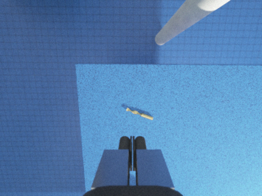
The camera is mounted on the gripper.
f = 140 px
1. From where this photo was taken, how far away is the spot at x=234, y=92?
Approximately 15.5 inches.
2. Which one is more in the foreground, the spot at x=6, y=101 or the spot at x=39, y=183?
Looks like the spot at x=6, y=101.
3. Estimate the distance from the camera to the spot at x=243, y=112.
Roughly 16.0 inches from the viewpoint.
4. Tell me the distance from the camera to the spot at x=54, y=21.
Roughly 41.3 inches from the viewpoint.
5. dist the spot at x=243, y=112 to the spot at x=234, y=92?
Best guess: 2.8 inches.
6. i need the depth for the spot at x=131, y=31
About 42.1 inches from the camera.
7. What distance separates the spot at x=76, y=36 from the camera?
Approximately 42.3 inches.
